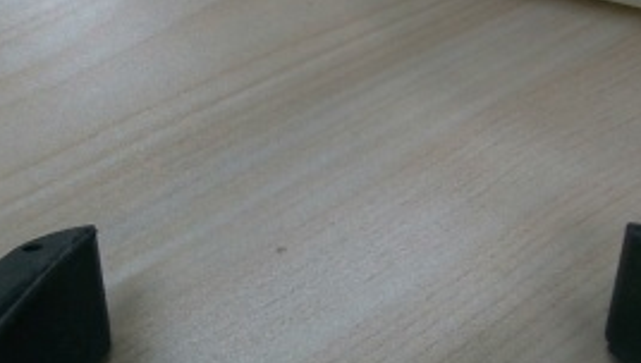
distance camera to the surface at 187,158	11 cm
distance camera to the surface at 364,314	10 cm
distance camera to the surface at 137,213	11 cm
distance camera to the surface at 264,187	11 cm
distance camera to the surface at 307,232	11 cm
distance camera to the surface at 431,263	10 cm
